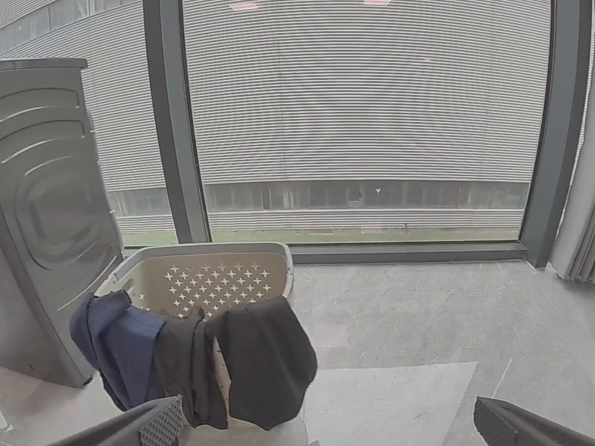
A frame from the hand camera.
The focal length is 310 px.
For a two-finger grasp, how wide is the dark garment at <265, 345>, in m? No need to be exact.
Approximately 0.15 metres.
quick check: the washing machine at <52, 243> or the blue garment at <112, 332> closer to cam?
The blue garment is nearer.
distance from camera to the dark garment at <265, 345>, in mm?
It's 472 millimetres away.
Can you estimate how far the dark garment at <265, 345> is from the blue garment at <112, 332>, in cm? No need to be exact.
Looks like 26 centimetres.
